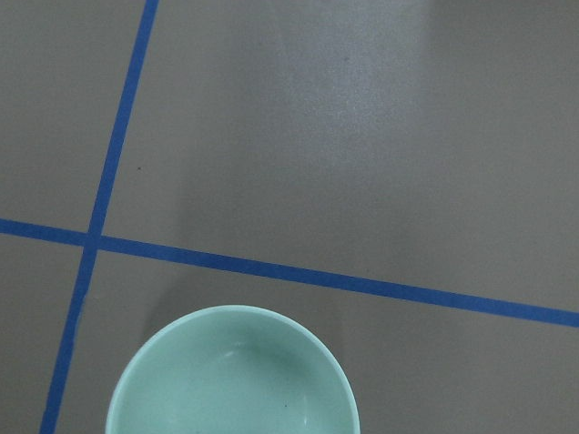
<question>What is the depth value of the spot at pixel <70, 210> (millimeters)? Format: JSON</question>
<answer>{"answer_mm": 295}</answer>
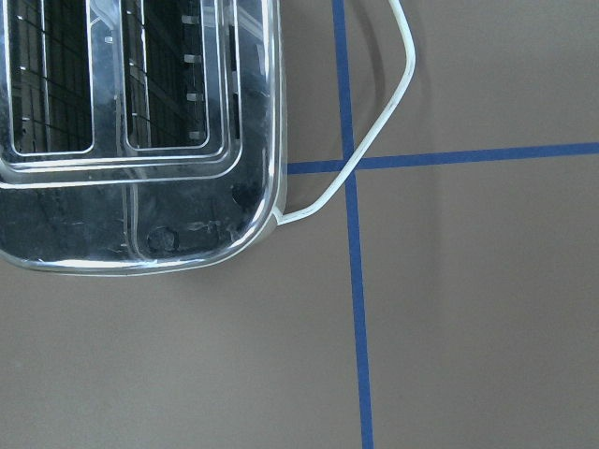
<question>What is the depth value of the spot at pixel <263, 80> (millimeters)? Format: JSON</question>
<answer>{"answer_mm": 201}</answer>
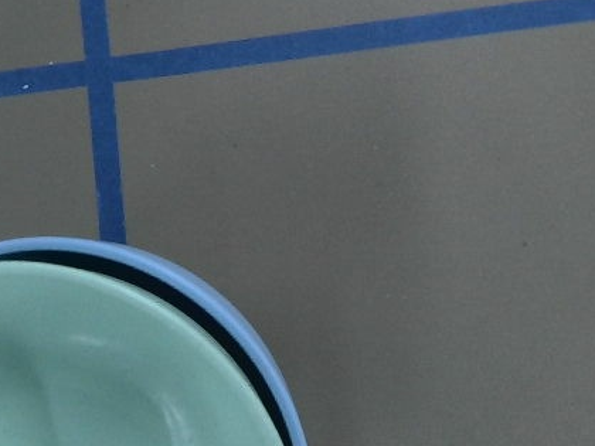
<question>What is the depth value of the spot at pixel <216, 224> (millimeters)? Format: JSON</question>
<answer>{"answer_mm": 235}</answer>
